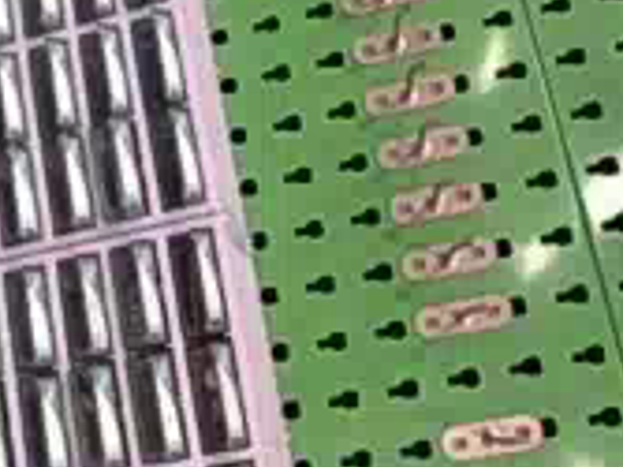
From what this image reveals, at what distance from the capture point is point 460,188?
28.05 inches

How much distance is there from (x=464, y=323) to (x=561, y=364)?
3.23 inches

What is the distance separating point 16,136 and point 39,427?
0.712 feet

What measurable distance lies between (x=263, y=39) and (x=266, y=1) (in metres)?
0.037

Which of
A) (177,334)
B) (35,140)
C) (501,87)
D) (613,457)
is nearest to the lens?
(177,334)

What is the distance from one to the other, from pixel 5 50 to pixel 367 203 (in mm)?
328

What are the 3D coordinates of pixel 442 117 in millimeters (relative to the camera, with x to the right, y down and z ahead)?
(111, -101, 727)

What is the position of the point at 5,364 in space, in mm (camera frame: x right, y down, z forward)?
(-219, 94, 551)

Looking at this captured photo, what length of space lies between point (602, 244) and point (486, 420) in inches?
6.80

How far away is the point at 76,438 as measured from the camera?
54.3 cm

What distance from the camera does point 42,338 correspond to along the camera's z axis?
1.823 ft

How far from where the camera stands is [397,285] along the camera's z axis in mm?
701

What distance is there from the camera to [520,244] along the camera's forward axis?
70.1 centimetres

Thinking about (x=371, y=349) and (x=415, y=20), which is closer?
(x=371, y=349)

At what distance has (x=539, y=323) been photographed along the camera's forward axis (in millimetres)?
688

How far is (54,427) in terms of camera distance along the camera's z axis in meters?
0.544

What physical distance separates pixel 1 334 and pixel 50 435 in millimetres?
81

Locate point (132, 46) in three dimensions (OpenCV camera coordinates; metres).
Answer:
(-0.135, -0.140, 0.597)

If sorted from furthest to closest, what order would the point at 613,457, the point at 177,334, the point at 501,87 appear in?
the point at 501,87, the point at 613,457, the point at 177,334

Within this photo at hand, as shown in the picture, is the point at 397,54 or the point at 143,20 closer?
the point at 143,20

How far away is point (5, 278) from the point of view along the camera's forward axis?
22.33 inches

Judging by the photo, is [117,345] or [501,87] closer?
[117,345]

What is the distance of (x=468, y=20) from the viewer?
2.435 ft
